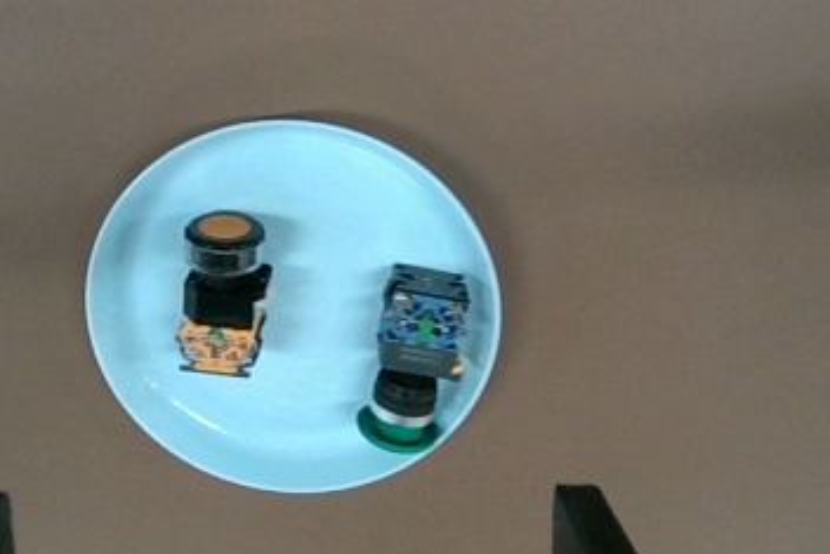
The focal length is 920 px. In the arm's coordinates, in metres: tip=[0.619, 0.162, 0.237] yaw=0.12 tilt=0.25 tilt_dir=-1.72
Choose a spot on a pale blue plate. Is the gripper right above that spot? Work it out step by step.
Pale blue plate: pixel (347, 208)
Spot straight below the gripper: (357, 131)
Gap right in the image ~ -0.005 m
Gap up in the image ~ -0.039 m
Image right, in the arm's axes = (cos(yaw), sin(yaw)) = (cos(0.12), sin(0.12)) = (0.993, 0.120)
Image up, in the arm's axes = (-sin(yaw), cos(yaw)) = (-0.120, 0.993)
Move = gap right * image right + gap up * image up = -0.005 * (0.993, 0.120) + (-0.039) * (-0.120, 0.993) = (0.000, -0.039) m
New position = tip + move = (0.619, 0.162) + (0.000, -0.039) = (0.619, 0.123) m
Length of the move = sqrt(0.000**2 + (-0.039)**2) = 0.039 m
Lined up (within 0.02 m)? 0.039 >= 0.02, so no
